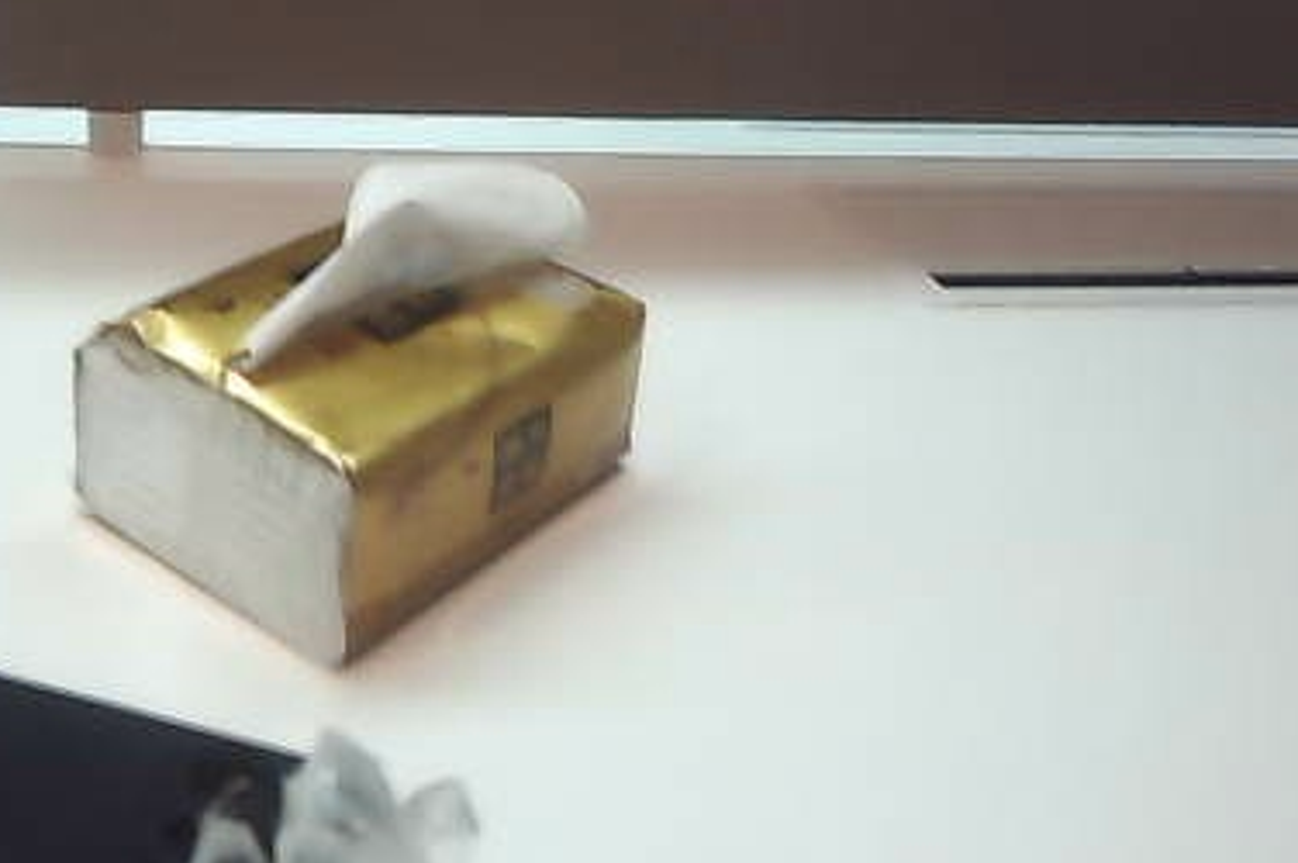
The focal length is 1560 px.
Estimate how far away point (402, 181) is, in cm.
41.7
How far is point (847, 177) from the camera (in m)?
0.718
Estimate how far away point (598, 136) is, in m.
0.740
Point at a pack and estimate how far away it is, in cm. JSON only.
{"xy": [364, 436], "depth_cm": 37.5}
